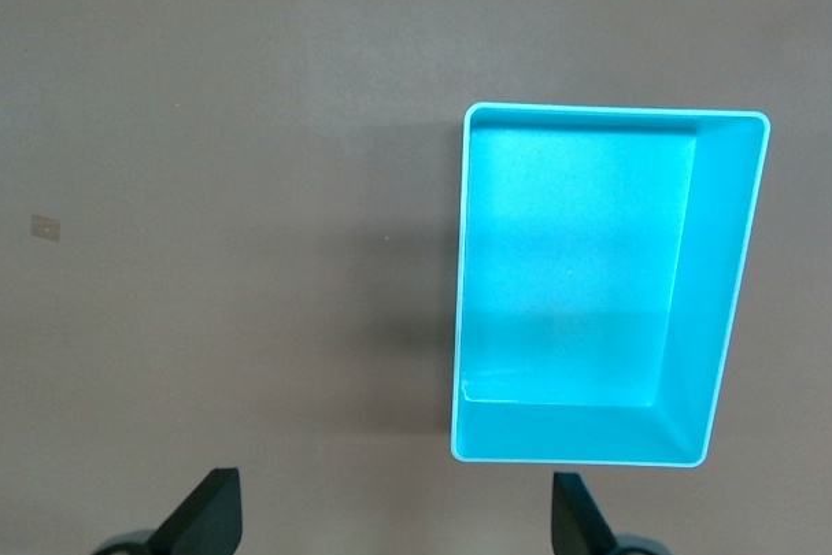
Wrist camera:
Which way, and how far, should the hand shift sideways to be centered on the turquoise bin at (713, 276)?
right: 0.267 meters
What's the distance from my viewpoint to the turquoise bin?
around 0.483 meters
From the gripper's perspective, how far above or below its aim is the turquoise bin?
up: 0.038 meters
